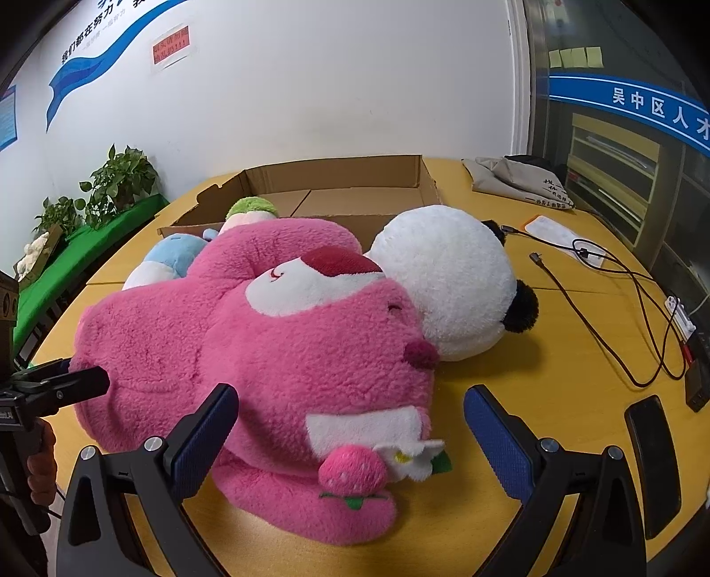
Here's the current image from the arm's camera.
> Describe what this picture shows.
A gripper is held in front of a yellow table with a pile of plush toys, including a large pink one, alongside a cardboard box, cables and a phone-like black object.
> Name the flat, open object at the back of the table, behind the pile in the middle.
A cardboard box
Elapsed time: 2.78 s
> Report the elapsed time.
2.78 s
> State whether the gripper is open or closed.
The gripper is open.
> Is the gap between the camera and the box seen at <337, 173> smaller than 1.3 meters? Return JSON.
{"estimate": true}
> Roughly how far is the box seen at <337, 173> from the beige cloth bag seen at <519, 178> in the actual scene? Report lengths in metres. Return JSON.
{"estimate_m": 0.488}
